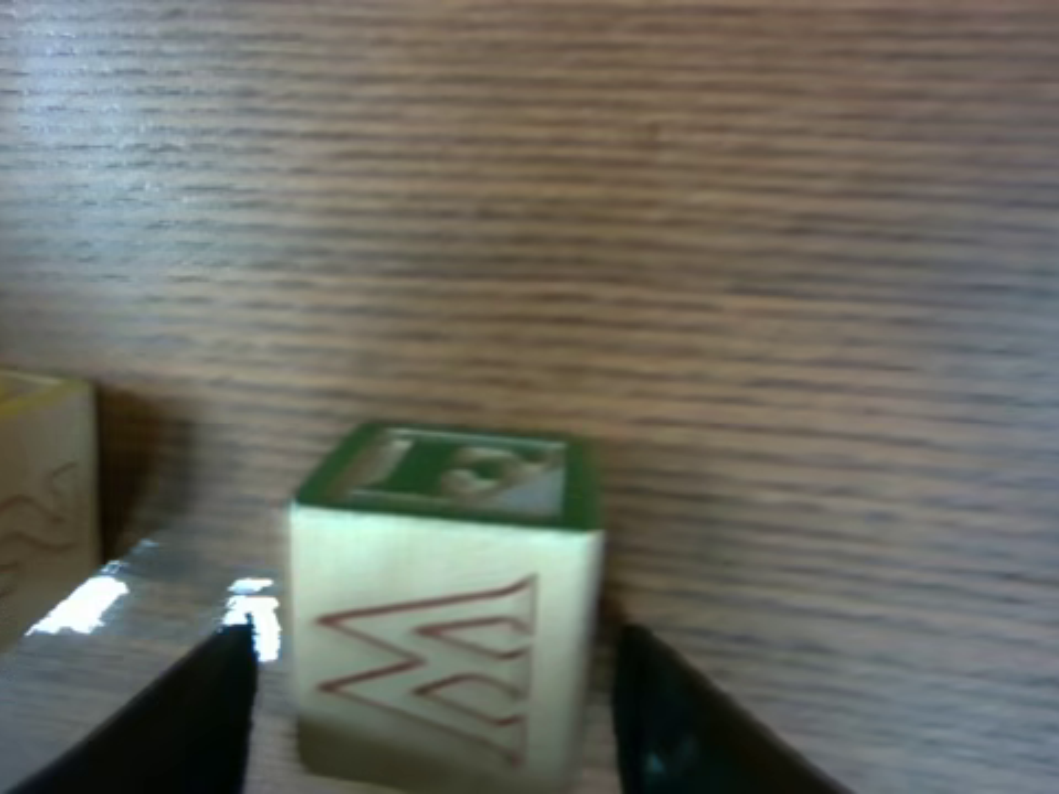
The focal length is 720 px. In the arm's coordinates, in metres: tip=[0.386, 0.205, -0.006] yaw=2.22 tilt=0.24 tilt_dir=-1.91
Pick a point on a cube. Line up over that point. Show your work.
Cube: at (444, 514)
Where the gripper would land: (432, 658)
Offset right in the picture ≈ 0.004 m
Offset up in the picture ≈ 0.028 m
Picture right, in the arm's axes = (cos(yaw), sin(yaw)) = (cos(2.22), sin(2.22)) = (-0.605, 0.797)
Picture up, in the arm's axes = (-sin(yaw), cos(yaw)) = (-0.797, -0.605)
Move = offset right × picture right + offset up × picture up = 0.004 × (-0.605, 0.797) + 0.028 × (-0.797, -0.605) = (-0.025, -0.014) m
Goal = tip + move = (0.386, 0.205) + (-0.025, -0.014) = (0.361, 0.191) m
Distance to move = √((-0.025)² + (-0.014)²) = 0.029 m
Already lined up (within 0.02 m)? 0.029 ≥ 0.02, so no
